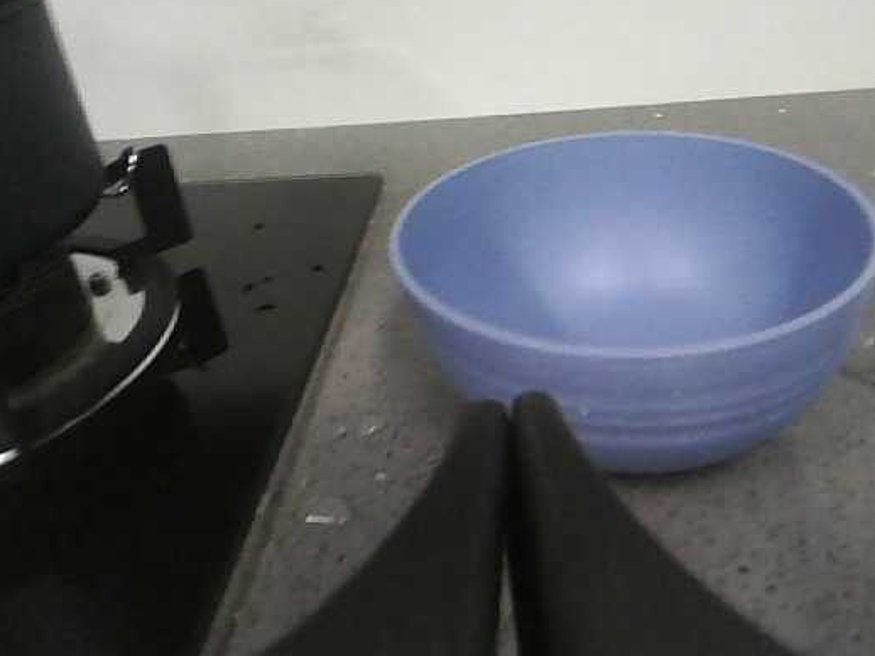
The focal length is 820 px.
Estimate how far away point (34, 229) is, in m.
0.282
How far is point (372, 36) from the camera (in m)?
0.556
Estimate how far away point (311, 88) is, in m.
0.571
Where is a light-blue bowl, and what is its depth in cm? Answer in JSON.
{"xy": [674, 283], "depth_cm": 32.7}
